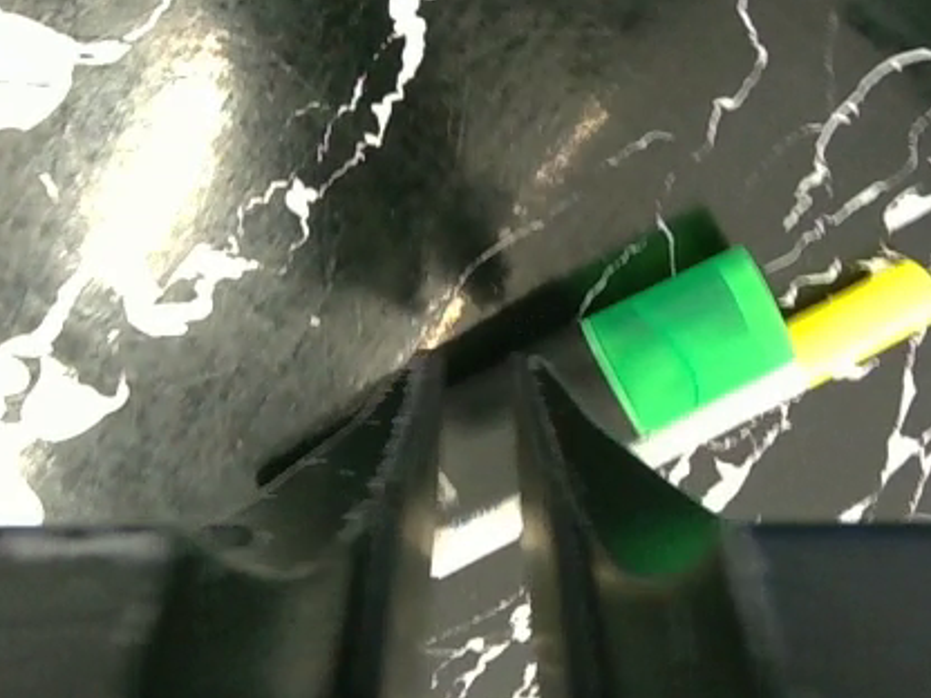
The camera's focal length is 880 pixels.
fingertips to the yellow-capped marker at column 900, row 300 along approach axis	0.02 m
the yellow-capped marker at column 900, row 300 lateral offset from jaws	0.08 m to the right
